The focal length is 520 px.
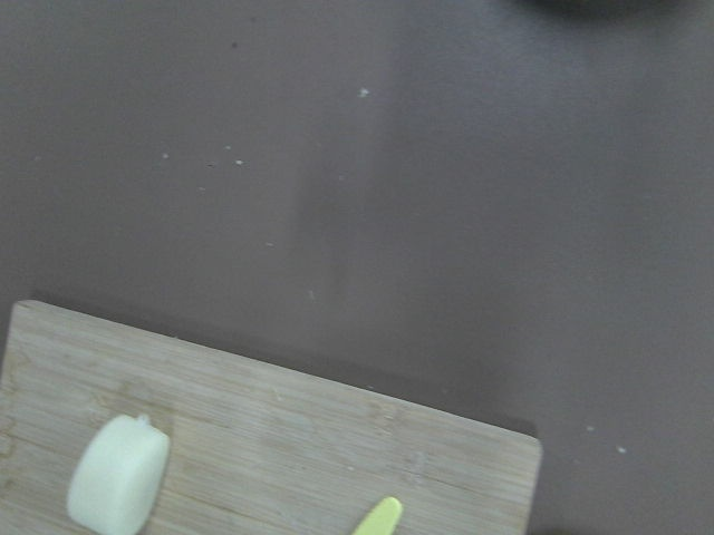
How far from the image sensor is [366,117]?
315 mm

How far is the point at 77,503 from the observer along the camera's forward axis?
276 millimetres

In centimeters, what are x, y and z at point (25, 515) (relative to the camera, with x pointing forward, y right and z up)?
(32.9, -21.4, -16.1)

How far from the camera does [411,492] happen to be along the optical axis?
0.951 ft

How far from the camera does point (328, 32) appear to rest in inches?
12.60

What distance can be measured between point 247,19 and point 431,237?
18.3 cm

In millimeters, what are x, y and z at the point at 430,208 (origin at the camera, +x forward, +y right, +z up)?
(308, 43, 34)

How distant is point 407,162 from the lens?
0.310m

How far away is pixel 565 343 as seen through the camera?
0.293 meters

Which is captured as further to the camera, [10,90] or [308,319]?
[10,90]

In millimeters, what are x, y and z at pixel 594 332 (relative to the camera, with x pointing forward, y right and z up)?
(291, 133, -38)

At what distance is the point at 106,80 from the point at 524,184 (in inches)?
11.07

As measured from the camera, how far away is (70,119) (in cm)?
35.1

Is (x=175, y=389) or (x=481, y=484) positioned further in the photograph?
(x=175, y=389)

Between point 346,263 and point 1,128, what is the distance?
265 millimetres

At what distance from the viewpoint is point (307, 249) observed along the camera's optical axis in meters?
0.321

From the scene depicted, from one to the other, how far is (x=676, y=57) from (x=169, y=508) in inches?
15.50

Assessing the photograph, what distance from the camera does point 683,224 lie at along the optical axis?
0.283 metres

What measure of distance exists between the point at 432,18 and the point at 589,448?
266mm

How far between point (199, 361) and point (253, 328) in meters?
0.038

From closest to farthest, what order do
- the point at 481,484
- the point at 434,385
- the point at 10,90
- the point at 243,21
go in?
the point at 481,484, the point at 434,385, the point at 243,21, the point at 10,90

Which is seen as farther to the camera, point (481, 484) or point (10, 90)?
point (10, 90)

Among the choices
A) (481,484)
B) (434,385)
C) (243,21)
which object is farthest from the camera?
(243,21)
